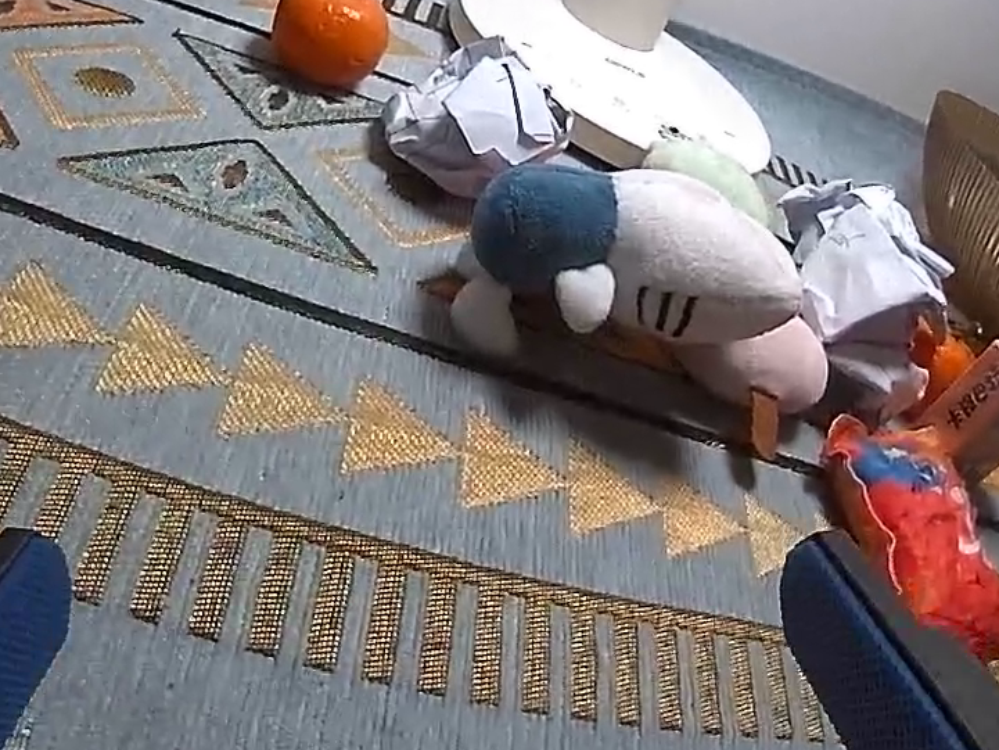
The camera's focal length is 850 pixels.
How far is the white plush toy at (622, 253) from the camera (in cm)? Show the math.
Real size ≈ 3.8 cm
Edge pixels: (619, 172), (626, 327)
Apparent size = √((626 - 619)² + (327 - 172)²) = 155 px
Distance from the camera = focal length × real size / apparent size = 850 × 3.8 / 155 = 20.8 cm
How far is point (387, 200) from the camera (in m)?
0.245
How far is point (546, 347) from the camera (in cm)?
22.4
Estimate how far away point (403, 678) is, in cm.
14.2
